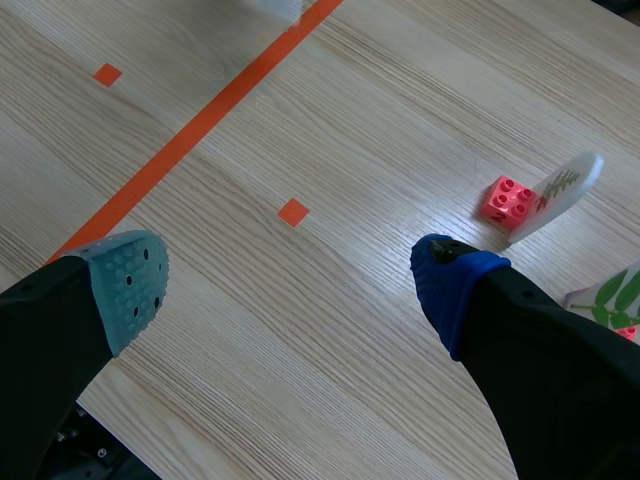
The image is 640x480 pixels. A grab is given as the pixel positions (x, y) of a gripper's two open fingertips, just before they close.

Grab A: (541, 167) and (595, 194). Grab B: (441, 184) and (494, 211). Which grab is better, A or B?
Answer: A

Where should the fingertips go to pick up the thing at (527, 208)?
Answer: [[533, 168], [600, 198]]

